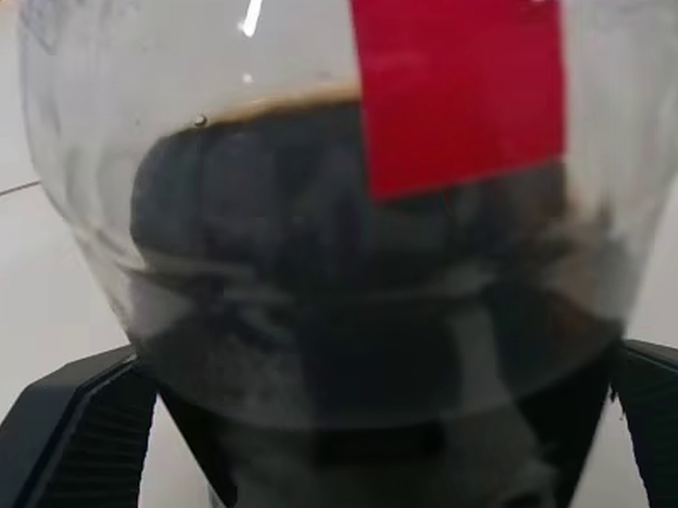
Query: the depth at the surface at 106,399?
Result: 7.7 centimeters
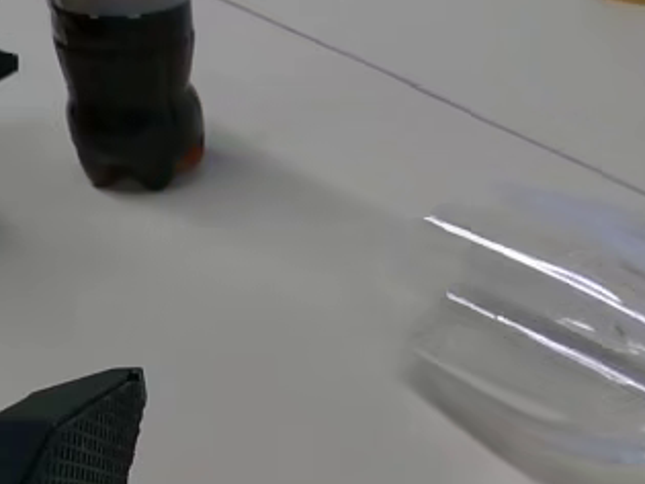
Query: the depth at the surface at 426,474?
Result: 23.0 centimeters
